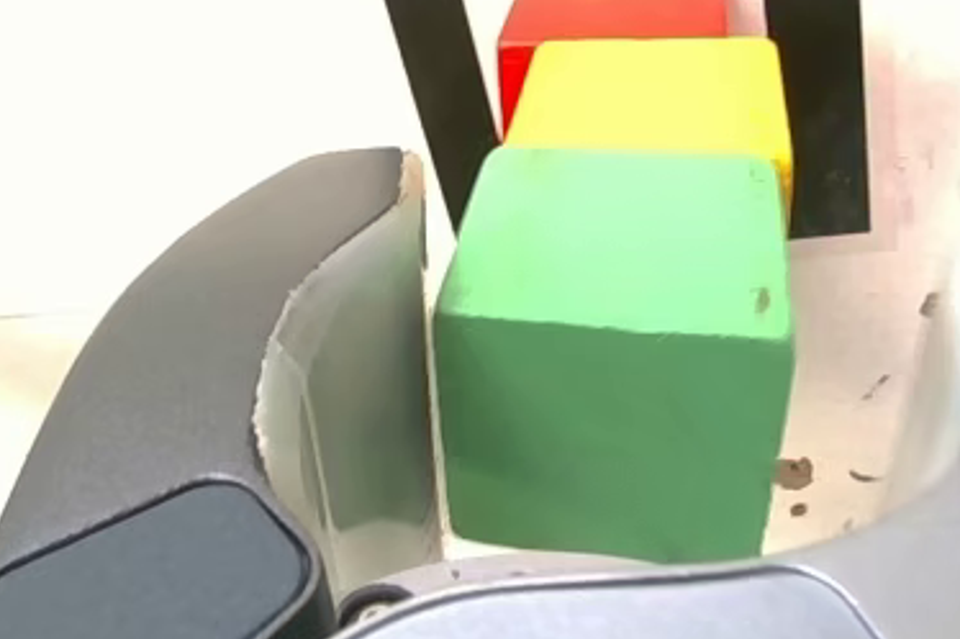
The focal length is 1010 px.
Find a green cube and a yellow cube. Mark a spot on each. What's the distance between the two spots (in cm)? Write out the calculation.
Green cube: at (612, 322), depth ≈ 10.4 cm
Yellow cube: at (645, 96), depth ≈ 15.3 cm
Difference in the image plane ≈ 3.4 cm
Depth difference = 15.3 - 10.4 = 4.9 cm
Straight-line distance = √(difference in the image plane² + depth difference²) = √(3.4² + 4.9²) = 6.0 cm
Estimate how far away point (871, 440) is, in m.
0.260
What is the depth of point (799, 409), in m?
0.260
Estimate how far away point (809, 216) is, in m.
0.228
